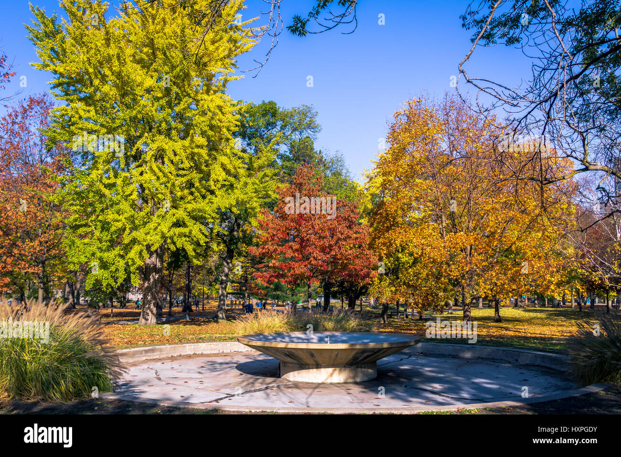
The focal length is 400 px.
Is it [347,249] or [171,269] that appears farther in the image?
[171,269]

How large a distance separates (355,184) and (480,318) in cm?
1756

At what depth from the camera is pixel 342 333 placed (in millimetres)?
11602

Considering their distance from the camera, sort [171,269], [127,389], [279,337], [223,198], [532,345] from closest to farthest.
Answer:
[127,389], [279,337], [532,345], [223,198], [171,269]

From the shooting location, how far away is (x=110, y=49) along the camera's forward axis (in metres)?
17.8

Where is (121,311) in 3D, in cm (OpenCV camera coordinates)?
(-2150, 948, 4497)

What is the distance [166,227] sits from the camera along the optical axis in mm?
17156

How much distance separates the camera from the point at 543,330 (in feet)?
69.7

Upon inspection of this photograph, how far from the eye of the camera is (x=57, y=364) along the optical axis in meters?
6.29

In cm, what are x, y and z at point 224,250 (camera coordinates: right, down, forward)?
(-605, 153, 2789)

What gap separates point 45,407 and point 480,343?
12720 mm

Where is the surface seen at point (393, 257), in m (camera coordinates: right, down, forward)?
(5.11, 1.80, 24.23)

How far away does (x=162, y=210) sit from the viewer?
18.0 meters

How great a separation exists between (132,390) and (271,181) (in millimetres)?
16134

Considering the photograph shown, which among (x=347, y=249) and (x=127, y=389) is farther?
(x=347, y=249)

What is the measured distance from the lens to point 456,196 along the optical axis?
62.4 feet

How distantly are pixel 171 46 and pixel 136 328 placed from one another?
44.1ft

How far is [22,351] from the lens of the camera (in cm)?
632

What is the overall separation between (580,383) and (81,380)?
933cm

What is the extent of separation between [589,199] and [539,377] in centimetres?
436

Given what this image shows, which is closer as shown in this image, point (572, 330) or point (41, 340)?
point (41, 340)

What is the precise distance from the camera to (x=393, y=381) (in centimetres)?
905

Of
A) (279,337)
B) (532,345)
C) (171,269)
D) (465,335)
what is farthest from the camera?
(171,269)
